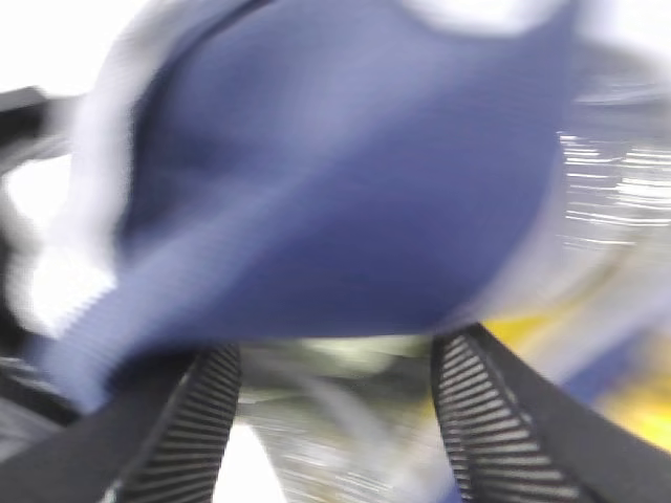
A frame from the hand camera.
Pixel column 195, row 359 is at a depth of 9.2 cm.
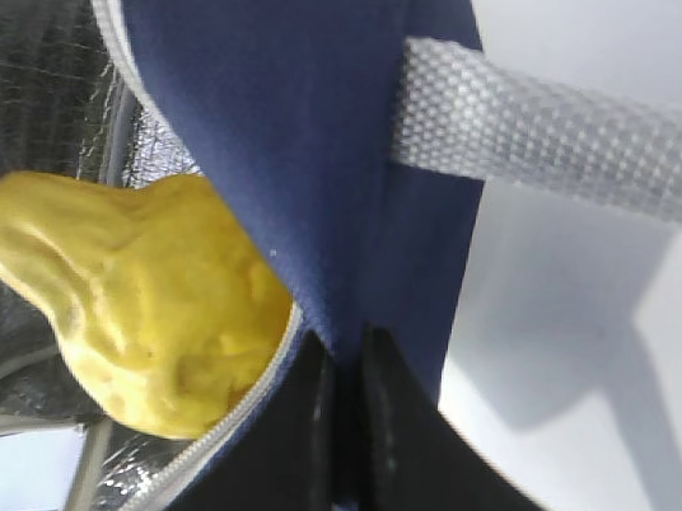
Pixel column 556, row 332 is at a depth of 19.3 cm.
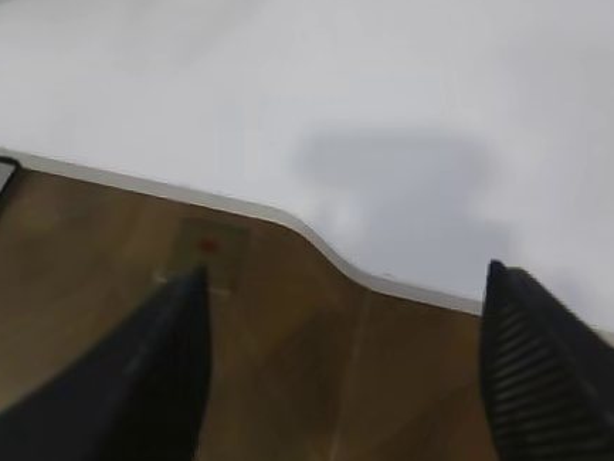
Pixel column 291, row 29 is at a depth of 41.5 cm.
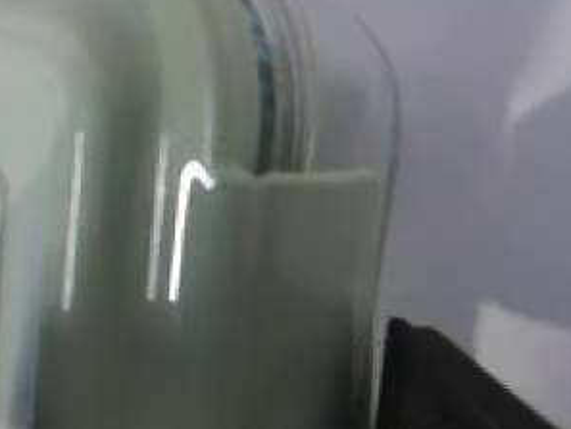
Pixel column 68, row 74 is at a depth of 10.9 cm.
